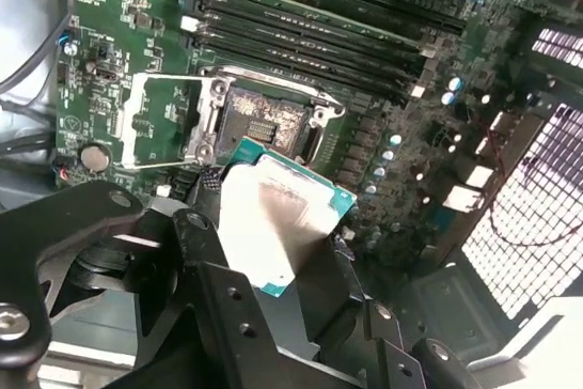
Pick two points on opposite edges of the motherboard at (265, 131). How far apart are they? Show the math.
True size ~ 29.9 cm
Endpoints: (58, 131), (482, 131)
Size in the image = 482 - 58 = 424 px
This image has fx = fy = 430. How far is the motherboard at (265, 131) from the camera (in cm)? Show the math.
Distance from the camera = focal length * true size / size in the image = 430 * 29.9 / 424 = 30.3 cm
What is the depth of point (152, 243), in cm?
10.6
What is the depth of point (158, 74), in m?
0.28
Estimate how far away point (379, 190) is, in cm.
32.6
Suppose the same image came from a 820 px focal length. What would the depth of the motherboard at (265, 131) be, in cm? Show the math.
Distance from the camera = focal length * true size / size in the image = 820 * 29.9 / 424 = 57.8 cm
